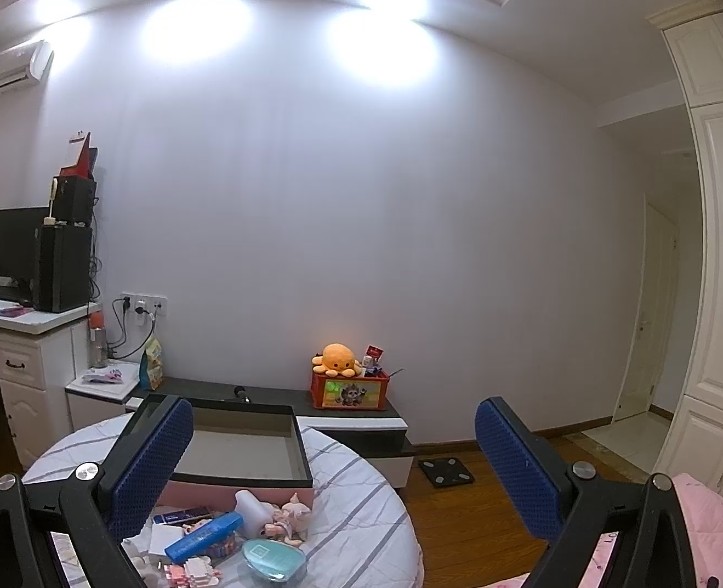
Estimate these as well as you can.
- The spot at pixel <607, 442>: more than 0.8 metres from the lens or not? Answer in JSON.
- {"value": true}
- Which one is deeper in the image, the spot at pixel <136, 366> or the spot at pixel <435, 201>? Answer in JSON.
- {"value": "spot at pixel <435, 201>"}
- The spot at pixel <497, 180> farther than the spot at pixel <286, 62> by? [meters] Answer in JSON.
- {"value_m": 0.36}
